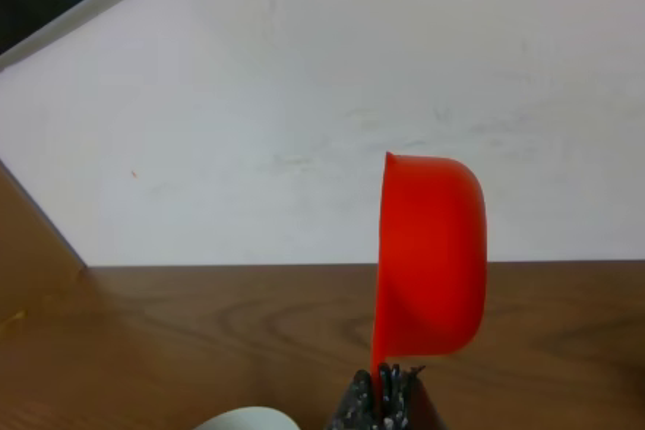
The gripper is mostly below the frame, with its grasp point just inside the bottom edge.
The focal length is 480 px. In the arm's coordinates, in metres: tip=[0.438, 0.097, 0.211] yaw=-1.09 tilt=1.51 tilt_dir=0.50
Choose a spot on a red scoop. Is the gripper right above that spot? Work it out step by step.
Red scoop: pixel (432, 255)
Going straight down, the gripper lands: below the picture
Gap right in the picture: about 0.021 m
Gap up in the picture: about 0.021 m
Picture right, in the arm's axes = (cos(yaw), sin(yaw)) = (cos(-1.09), sin(-1.09)) = (0.462, -0.887)
Picture up, in the arm's axes = (-sin(yaw), cos(yaw)) = (0.887, 0.462)
Move = gap right * picture right + gap up * picture up = 0.021 * (0.462, -0.887) + 0.021 * (0.887, 0.462) = (0.028, -0.009) m
Target = tip + move = (0.438, 0.097) + (0.028, -0.009) = (0.466, 0.088) m
Length of the move = sqrt(0.028^2 + (-0.009)^2) = 0.029 m
Lined up (within 0.02 m)? 0.029 >= 0.02, so no
